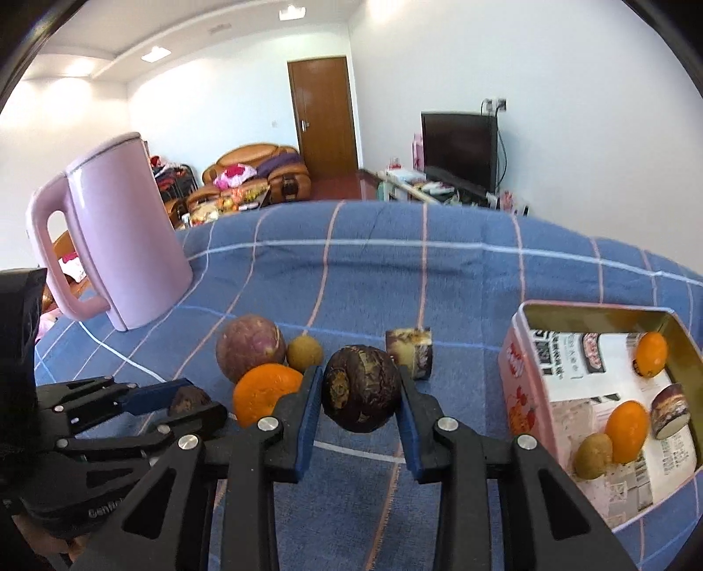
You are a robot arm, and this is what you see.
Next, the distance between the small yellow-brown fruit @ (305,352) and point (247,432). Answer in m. 0.106m
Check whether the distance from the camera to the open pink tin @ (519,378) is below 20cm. yes
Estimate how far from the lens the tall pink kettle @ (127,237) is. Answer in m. 0.205m
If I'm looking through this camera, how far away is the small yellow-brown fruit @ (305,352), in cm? 17.5cm
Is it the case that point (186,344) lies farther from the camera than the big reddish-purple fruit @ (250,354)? yes
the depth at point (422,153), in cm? 186.0cm
